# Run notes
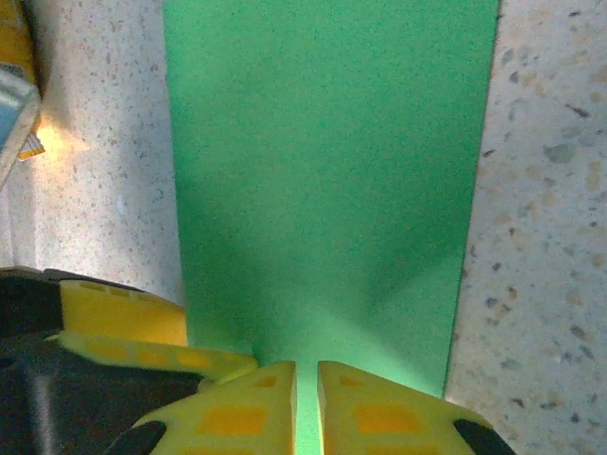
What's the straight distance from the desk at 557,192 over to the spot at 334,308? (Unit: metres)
0.062m
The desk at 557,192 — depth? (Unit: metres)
0.070m
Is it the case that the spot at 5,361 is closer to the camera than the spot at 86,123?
yes
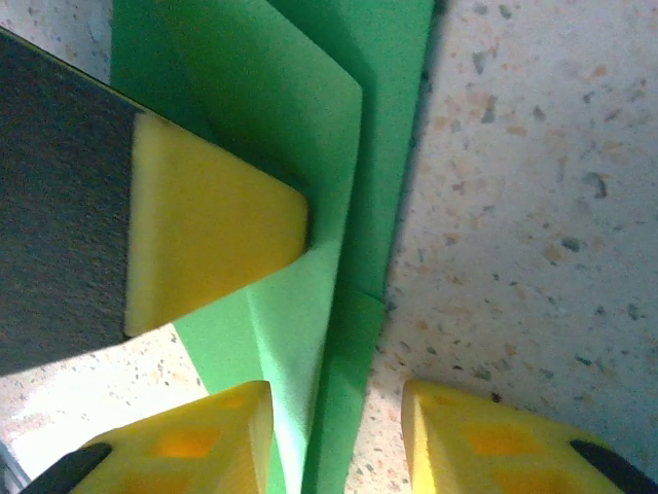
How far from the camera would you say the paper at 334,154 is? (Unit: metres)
0.086m
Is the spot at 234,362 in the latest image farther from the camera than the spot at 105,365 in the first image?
yes
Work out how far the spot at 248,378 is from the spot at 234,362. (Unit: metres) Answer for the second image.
0.006m
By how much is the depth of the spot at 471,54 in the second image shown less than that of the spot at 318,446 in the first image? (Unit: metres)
0.052m
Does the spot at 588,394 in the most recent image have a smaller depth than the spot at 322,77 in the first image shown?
yes
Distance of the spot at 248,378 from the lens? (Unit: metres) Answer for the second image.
0.121m
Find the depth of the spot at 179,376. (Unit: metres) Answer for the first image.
0.094m
